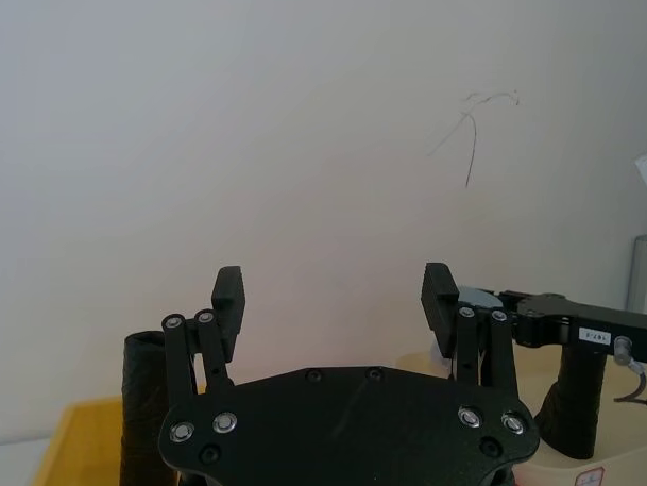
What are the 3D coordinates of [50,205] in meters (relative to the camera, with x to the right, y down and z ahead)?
(-0.289, -0.039, 0.437)

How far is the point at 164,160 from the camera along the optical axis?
475 millimetres

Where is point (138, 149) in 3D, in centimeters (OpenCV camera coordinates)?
(-20.6, -10.4, 46.3)

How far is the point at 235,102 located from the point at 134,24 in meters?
0.130

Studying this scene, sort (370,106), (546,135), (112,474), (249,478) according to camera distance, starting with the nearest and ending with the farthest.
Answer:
(249,478)
(112,474)
(370,106)
(546,135)

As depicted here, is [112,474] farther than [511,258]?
No

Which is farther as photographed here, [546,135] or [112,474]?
[546,135]

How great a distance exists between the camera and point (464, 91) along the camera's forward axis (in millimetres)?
610

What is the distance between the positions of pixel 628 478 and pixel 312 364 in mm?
361

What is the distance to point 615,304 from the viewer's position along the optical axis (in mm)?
793

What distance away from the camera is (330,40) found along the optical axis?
527 millimetres

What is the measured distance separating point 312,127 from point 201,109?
13.9cm

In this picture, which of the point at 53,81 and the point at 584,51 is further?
the point at 584,51

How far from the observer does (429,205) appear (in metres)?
0.624

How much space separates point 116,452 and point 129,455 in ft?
0.315

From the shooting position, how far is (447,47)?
23.13 inches

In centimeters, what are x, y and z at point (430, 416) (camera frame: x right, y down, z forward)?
(2.7, 4.4, 10.6)

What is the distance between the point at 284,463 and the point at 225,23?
49.9 cm

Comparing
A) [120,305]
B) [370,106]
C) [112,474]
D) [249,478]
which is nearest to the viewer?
[249,478]

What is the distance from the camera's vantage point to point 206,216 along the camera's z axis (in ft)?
1.656

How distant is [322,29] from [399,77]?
0.124 m

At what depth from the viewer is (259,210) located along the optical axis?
1.740 feet

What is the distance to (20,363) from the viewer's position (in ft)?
1.438
